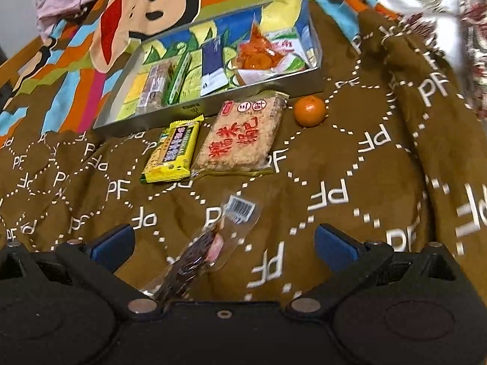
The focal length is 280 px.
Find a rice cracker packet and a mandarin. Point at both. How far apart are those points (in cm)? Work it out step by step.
Rice cracker packet: at (244, 136), depth ~ 27.3 cm
Mandarin: at (310, 111), depth ~ 26.4 cm
Difference across the image ~ 7.0 cm
Depth difference = 27.3 - 26.4 = 0.9 cm
Total distance = sqrt(difference across the image**2 + depth difference**2) = sqrt(7.0**2 + 0.9**2) = 7.1 cm
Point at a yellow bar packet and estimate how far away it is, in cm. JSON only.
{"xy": [173, 151], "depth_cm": 30.6}
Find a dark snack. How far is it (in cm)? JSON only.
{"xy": [199, 256], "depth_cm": 21.3}
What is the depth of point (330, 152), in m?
0.24
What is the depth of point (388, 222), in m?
0.16
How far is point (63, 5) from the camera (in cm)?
74.8
